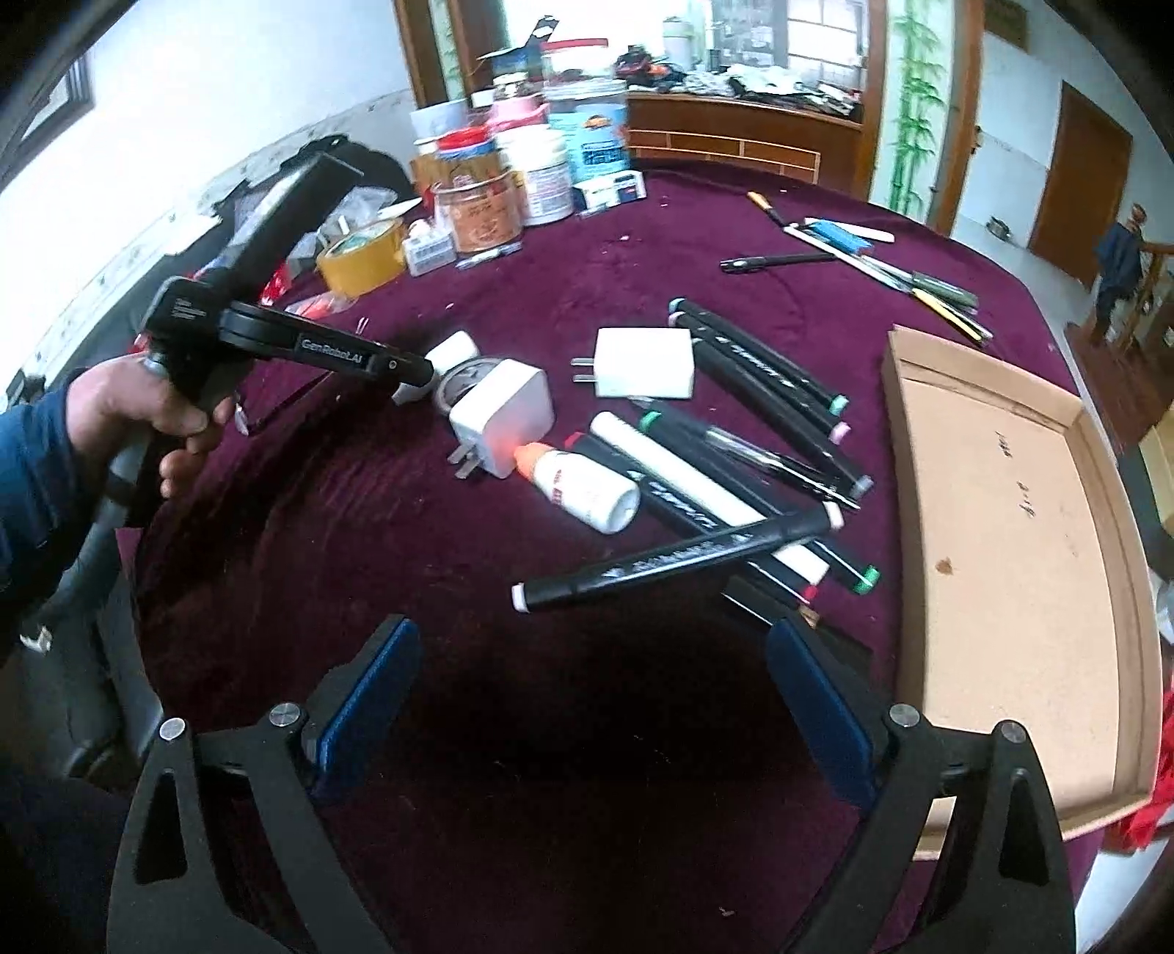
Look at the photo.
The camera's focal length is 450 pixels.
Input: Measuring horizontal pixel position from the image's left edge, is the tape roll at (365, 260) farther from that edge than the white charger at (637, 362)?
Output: no
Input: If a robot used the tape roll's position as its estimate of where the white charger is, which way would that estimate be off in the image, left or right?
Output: left
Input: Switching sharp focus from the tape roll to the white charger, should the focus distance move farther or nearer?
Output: nearer
